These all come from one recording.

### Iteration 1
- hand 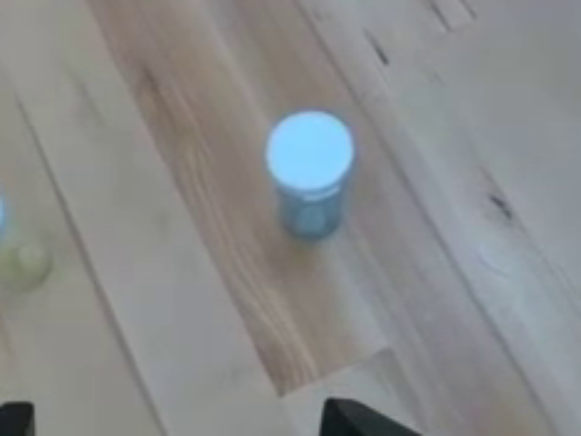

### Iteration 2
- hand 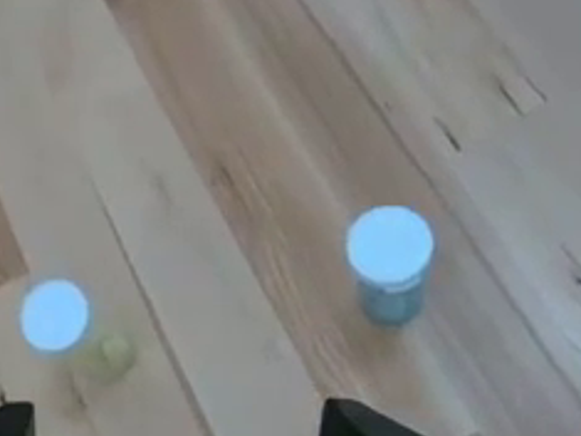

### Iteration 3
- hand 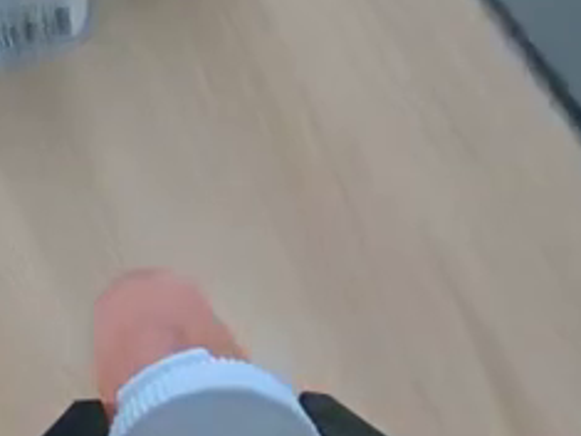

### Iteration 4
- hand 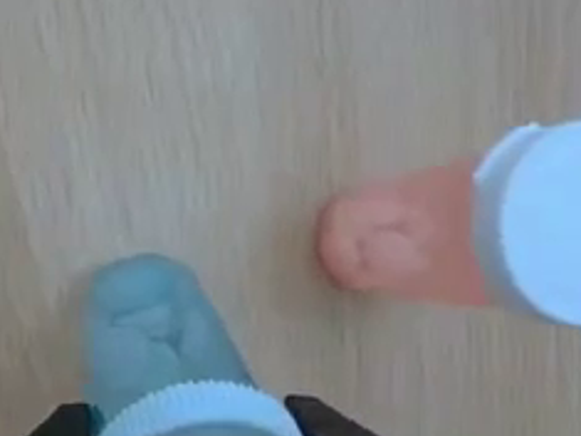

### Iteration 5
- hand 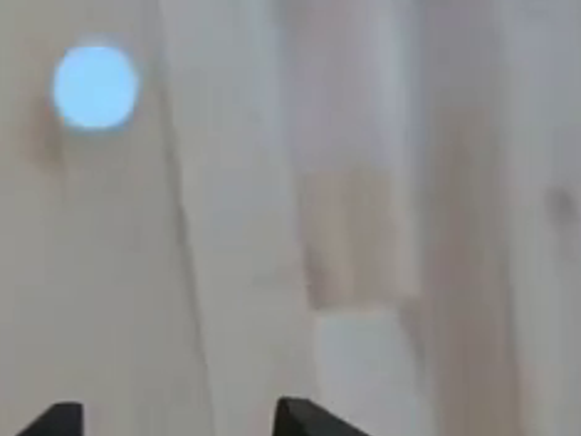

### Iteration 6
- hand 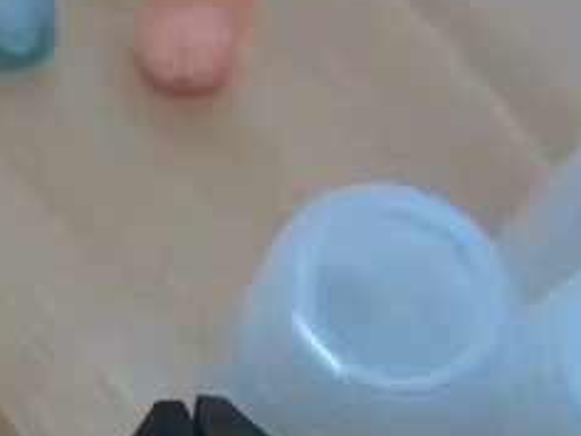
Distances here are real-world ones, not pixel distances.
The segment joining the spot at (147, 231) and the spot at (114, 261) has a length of 0.4 in.
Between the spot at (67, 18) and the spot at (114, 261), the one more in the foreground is the spot at (114, 261).
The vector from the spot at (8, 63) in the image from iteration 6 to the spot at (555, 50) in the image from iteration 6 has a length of 5.1 in.
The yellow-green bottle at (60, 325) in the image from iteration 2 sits 10.8 in from the camera.
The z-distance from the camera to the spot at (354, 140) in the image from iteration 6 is 7.5 in.
